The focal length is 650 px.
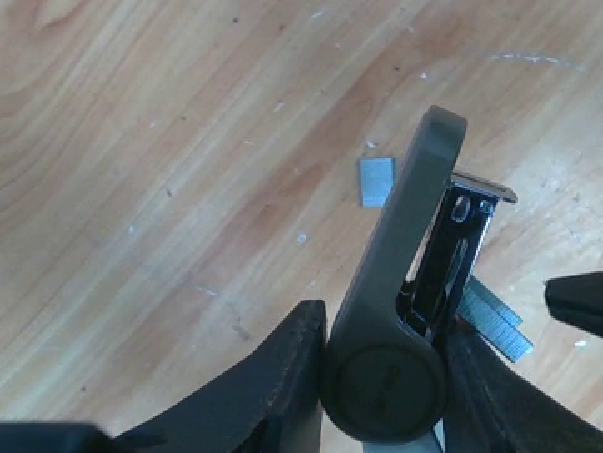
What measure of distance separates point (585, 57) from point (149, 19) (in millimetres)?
148

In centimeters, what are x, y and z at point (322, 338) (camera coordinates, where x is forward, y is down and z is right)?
(12.8, 2.2, 0.4)

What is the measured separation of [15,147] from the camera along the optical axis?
221 mm

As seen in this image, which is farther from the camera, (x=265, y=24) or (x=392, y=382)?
(x=265, y=24)

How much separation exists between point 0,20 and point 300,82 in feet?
0.309

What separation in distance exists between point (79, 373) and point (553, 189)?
0.177 meters

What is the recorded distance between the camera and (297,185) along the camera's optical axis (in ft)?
0.734

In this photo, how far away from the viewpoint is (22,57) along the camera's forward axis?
0.714 ft

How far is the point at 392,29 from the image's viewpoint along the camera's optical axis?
0.714 ft

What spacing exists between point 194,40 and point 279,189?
0.180 ft

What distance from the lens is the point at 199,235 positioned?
0.740ft

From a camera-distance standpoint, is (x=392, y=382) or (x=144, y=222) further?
(x=144, y=222)

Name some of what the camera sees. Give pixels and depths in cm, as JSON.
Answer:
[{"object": "staples", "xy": [497, 323], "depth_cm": 12.8}, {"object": "grey stapler", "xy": [402, 252], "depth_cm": 11.9}]

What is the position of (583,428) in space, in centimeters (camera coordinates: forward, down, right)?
(7.7, 2.5, 3.5)

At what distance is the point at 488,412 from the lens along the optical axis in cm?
8.4

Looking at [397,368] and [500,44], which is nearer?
[397,368]

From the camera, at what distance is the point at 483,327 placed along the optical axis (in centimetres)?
12.9

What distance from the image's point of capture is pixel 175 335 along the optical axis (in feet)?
0.753
